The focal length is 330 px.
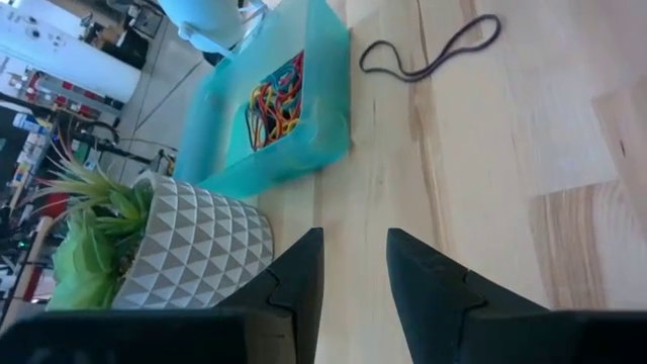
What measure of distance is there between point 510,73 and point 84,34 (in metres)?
5.864

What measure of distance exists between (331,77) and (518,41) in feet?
0.496

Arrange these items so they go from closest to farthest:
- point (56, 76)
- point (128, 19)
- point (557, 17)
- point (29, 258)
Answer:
point (557, 17)
point (29, 258)
point (56, 76)
point (128, 19)

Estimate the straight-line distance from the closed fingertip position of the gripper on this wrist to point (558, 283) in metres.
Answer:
0.123

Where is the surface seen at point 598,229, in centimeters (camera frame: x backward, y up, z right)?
(-15.9, -2.2, 13.4)

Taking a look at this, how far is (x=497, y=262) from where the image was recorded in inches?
7.32

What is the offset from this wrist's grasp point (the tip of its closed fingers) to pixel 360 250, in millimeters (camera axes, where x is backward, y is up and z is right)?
(-148, -32, 17)

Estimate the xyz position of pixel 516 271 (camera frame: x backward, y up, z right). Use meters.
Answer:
(-0.178, -0.047, 0.104)

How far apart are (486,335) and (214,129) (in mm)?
497

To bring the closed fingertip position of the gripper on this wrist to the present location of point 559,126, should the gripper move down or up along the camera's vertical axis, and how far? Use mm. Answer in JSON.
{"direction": "up", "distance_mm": 52}

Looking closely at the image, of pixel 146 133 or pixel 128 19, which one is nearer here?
pixel 146 133

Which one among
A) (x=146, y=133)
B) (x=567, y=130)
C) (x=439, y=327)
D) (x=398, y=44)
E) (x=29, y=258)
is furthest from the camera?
(x=146, y=133)

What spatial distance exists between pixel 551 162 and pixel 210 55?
554mm

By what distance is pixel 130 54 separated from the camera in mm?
5050

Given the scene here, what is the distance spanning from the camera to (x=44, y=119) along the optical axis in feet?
8.471

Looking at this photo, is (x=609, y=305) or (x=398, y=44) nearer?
(x=609, y=305)

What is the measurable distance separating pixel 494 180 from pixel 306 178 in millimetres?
182

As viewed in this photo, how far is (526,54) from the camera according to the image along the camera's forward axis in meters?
0.212

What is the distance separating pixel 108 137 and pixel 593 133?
4.501m

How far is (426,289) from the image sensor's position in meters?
0.073

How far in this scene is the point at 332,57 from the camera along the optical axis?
315mm

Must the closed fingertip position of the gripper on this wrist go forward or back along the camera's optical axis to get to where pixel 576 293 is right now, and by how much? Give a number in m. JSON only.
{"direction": "forward", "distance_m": 0.047}

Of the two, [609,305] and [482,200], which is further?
[482,200]

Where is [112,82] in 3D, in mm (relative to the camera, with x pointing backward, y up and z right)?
(-4799, 1519, -3163)

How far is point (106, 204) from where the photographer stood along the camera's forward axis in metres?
0.277

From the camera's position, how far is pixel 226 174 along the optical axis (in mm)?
323

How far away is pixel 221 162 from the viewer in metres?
0.486
